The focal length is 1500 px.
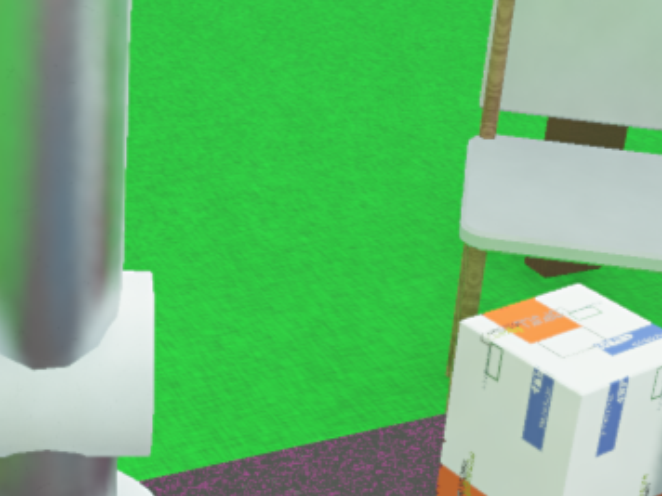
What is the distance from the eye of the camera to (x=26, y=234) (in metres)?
0.617

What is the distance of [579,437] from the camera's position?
58.5cm

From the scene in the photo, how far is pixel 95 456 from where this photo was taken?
0.705 metres

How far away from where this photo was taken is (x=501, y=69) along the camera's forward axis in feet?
8.030

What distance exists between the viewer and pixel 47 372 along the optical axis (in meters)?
0.667
